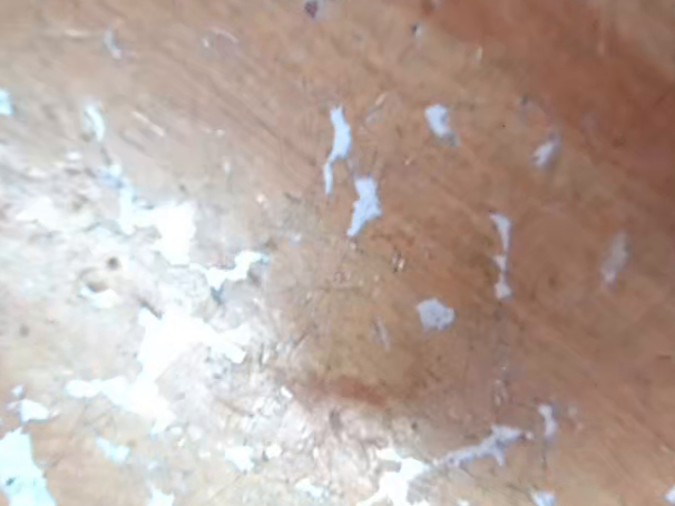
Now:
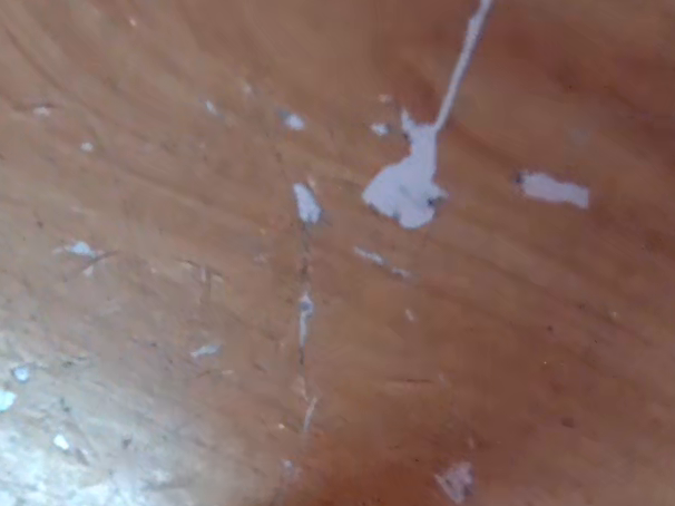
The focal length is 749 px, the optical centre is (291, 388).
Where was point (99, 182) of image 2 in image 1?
out of view
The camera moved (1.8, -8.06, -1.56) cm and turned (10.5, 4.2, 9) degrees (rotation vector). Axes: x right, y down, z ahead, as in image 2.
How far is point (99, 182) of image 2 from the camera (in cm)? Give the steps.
In image 1: out of view, so can't triangulate
Depth by eye ≈ 10.5 cm
